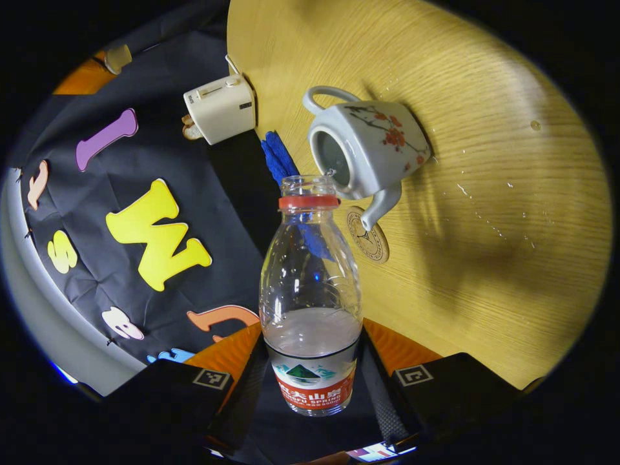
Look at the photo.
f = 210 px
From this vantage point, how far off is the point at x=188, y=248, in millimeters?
551 mm.
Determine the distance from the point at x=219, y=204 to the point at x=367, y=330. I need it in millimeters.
554 mm.
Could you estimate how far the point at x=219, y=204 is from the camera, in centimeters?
55.1 cm.
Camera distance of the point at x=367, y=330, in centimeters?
10.9 cm.
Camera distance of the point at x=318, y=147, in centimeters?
12.5 cm.
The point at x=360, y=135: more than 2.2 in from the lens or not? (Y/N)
Y.
